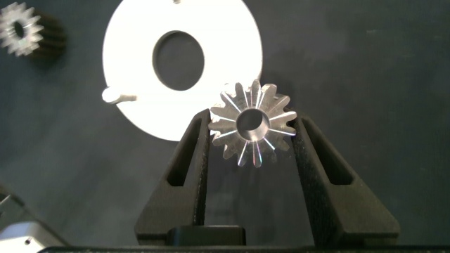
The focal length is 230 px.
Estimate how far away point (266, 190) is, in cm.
20.6
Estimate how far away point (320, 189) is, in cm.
7.9
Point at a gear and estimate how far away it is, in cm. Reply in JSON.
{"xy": [255, 105], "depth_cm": 10.7}
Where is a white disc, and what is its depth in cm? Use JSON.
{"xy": [216, 20], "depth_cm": 18.4}
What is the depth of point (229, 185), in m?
0.21
